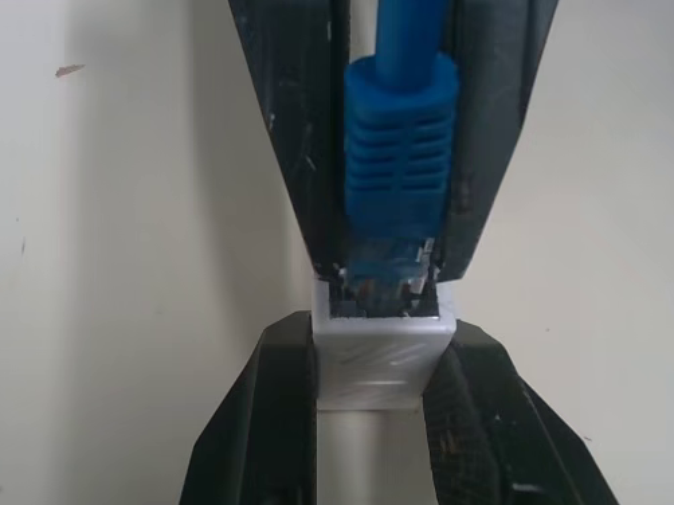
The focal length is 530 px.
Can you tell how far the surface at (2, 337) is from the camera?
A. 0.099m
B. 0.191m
A. 0.099m
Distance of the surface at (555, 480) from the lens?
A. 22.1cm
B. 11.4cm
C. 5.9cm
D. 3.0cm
C. 5.9cm
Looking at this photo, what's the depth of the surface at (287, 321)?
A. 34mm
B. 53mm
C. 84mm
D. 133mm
C. 84mm
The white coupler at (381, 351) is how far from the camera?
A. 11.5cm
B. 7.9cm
B. 7.9cm
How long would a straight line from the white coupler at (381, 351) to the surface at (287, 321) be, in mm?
16mm
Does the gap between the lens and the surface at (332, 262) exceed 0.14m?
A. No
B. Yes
A. No
